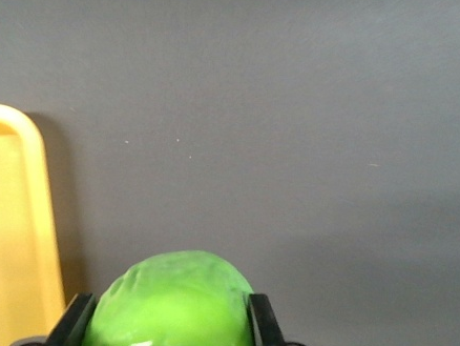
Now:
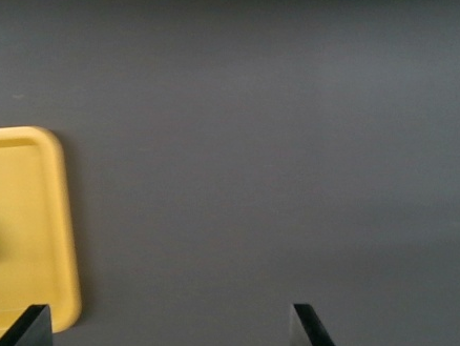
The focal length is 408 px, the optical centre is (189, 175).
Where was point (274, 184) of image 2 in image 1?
[400, 191]
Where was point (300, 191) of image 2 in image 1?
[443, 203]
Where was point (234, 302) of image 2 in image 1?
out of view
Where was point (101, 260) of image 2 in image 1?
hidden
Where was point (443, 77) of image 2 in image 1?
out of view
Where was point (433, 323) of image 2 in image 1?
out of view
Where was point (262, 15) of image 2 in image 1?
out of view
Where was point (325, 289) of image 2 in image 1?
out of view
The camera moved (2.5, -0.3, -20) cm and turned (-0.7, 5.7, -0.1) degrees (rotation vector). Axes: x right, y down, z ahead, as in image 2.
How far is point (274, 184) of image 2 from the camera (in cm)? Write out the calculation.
Match in image 1: (400, 191)
Lens distortion: small
Without the rotation = (400, 191) rotated by (0.7, -5.7, 0.1) degrees = (351, 186)
Shift in x = 351 - 274 = 77 px
Pixels from centre = 351 - 189 = 162 px
Depth = (focal length · move right - pixels from centre · move ahead) / shift = (408 · 2.5 - 162 · (-20)) / 77 = (1020 - (-3240)) / 77 = 4260 / 77 = 55.3 cm
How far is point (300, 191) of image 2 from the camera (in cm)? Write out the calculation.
Match in image 1: (443, 203)
Lens distortion: small
Without the rotation = (443, 203) rotated by (0.7, -5.7, 0.1) degrees = (390, 197)
Shift in x = 390 - 300 = 90 px
Pixels from centre = 390 - 189 = 201 px
Depth = (focal length · move right - pixels from centre · move ahead) / shift = (408 · 2.5 - 201 · (-20)) / 90 = (1020 - (-4020)) / 90 = 5040 / 90 = 56.0 cm
